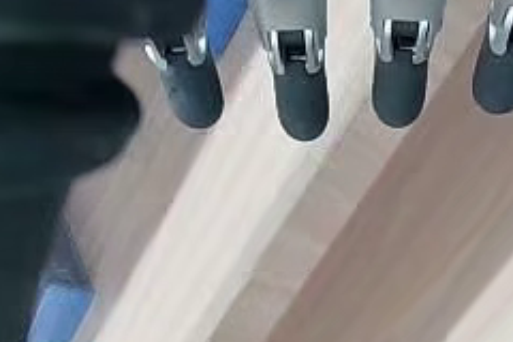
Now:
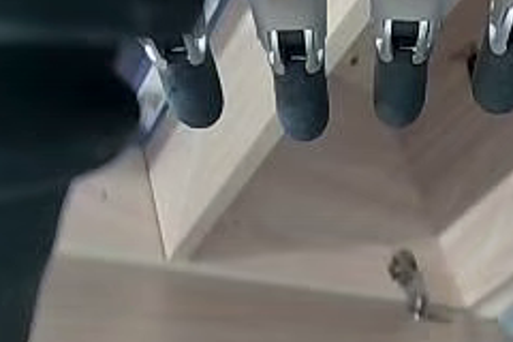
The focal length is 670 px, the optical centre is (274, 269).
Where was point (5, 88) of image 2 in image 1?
on the gripper
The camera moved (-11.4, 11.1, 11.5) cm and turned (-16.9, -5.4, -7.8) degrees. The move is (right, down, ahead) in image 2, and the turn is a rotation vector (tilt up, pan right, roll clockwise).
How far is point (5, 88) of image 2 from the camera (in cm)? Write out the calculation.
Same point in image 1: it moves with the camera, so can't triangulate
Estimated depth: about 4.9 cm
